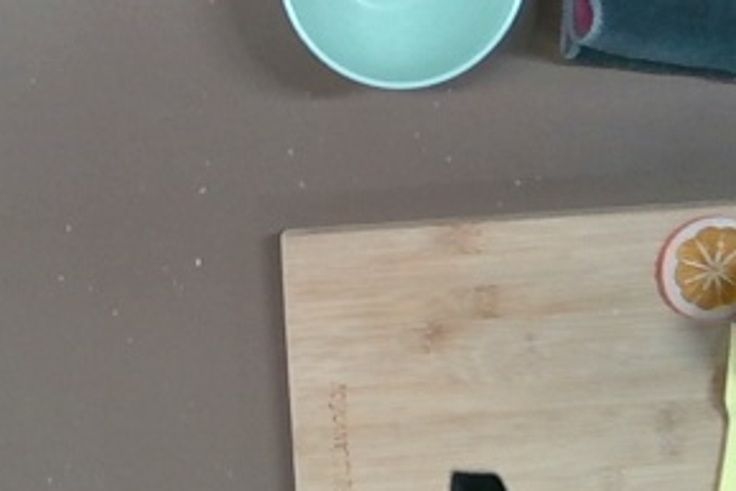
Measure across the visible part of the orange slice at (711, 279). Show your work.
True size ≈ 5.7 cm
Endpoints: (711, 217), (711, 319)
Size in pixels = 319 - 217 = 102 px
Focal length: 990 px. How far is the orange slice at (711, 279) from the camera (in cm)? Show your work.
Distance = focal length × true size / size in pixels = 990 × 5.7 / 102 = 55.3 cm
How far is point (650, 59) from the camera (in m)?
0.500
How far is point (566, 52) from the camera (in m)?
0.520
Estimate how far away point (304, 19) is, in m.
0.494
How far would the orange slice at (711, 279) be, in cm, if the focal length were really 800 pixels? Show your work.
Distance = focal length × true size / size in pixels = 800 × 5.7 / 102 = 44.7 cm
